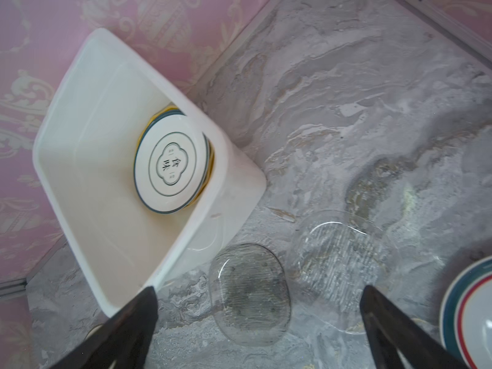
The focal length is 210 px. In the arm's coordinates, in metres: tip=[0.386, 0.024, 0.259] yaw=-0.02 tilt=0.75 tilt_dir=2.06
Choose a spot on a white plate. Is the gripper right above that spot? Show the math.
White plate: at (172, 151)
Where the gripper would land: (321, 241)
Error right in the image ~ -0.261 m
Error up in the image ~ 0.153 m
Image right, in the arm's axes = (cos(yaw), sin(yaw)) = (cos(-0.02), sin(-0.02)) = (1.000, -0.020)
Image up, in the arm's axes = (-sin(yaw), cos(yaw)) = (0.020, 1.000)
Move = error right * image right + error up * image up = -0.261 * (1.000, -0.020) + 0.153 * (0.020, 1.000) = (-0.258, 0.158) m
Target = tip + move = (0.386, 0.024) + (-0.258, 0.158) = (0.128, 0.182) m
Distance to move = sqrt((-0.258)**2 + 0.158**2) = 0.303 m
Lined up (within 0.02 m)? 0.303 >= 0.02, so no
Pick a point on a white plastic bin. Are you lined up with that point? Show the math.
White plastic bin: at (135, 247)
Where the gripper would land: (321, 241)
Error right in the image ~ -0.246 m
Error up in the image ~ -0.005 m
Image right, in the arm's axes = (cos(yaw), sin(yaw)) = (cos(-0.02), sin(-0.02)) = (1.000, -0.020)
Image up, in the arm's axes = (-sin(yaw), cos(yaw)) = (0.020, 1.000)
Move = error right * image right + error up * image up = -0.246 * (1.000, -0.020) + (-0.005) * (0.020, 1.000) = (-0.246, 0.000) m
Target = tip + move = (0.386, 0.024) + (-0.246, 0.000) = (0.140, 0.024) m
Distance to move = sqrt((-0.246)**2 + 0.000**2) = 0.246 m
Lined up (within 0.02 m)? 0.246 >= 0.02, so no
